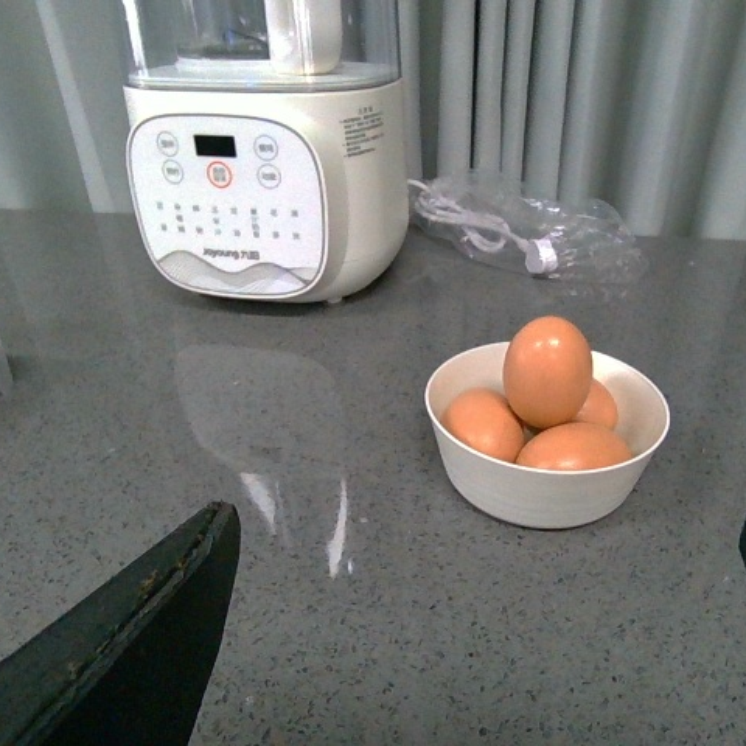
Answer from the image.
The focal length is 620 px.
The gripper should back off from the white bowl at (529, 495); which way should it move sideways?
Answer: left
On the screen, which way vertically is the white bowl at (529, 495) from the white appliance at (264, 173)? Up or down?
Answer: down
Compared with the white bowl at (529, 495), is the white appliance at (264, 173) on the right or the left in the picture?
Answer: left
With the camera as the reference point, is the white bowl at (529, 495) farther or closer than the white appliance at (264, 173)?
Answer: closer
